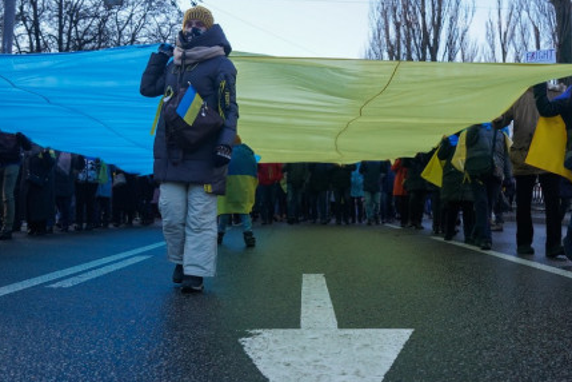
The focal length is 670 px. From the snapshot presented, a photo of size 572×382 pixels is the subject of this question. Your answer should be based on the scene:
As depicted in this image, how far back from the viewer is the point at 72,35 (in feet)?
105

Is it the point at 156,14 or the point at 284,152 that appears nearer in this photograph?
the point at 284,152

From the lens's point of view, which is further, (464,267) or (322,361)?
(464,267)

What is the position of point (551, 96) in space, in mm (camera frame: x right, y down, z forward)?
(2953, -1047, 7296)

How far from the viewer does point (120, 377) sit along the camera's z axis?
2625 millimetres

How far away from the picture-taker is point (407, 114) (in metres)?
9.22

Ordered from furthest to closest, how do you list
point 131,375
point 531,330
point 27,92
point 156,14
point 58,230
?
point 156,14
point 58,230
point 27,92
point 531,330
point 131,375

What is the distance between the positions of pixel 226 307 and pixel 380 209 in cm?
1596

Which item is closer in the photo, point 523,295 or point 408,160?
point 523,295

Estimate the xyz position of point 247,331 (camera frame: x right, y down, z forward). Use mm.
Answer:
(-196, 719, 3439)

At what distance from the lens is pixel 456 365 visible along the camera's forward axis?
2.70 metres

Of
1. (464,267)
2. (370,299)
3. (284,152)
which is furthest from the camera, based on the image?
(284,152)

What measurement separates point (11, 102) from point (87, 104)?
3.11 ft

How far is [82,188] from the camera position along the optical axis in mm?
15398

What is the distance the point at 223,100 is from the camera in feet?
16.1

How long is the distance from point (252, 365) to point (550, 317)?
75.6 inches

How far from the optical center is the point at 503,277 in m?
5.59

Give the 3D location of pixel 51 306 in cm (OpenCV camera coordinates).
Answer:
(-147, 72, 430)

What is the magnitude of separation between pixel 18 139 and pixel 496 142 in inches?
302

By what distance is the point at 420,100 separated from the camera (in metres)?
8.51

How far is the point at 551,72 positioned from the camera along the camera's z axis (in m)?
6.97

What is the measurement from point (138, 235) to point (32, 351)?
9828 mm

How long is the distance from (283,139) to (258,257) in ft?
12.3
